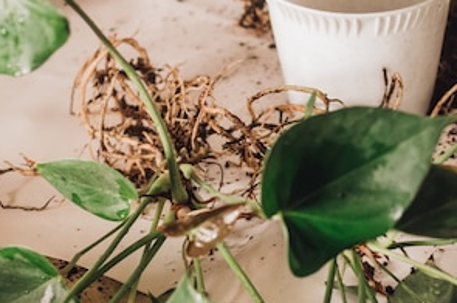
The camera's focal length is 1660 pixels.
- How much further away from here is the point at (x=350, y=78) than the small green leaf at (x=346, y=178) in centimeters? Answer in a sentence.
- Compared with the small green leaf at (x=346, y=178), the point at (x=350, y=78) is farther from the lens by 24.6 cm.
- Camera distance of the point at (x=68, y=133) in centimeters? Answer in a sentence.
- The point at (x=68, y=133) sits 106.5 cm from the camera.
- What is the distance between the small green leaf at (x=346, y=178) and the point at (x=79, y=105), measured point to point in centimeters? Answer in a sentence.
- A string stretched from the small green leaf at (x=346, y=178) to the point at (x=79, y=105) would measure 35.2 cm.
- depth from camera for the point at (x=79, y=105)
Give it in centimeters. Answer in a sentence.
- The point at (x=79, y=105) is at a depth of 107.8 cm.
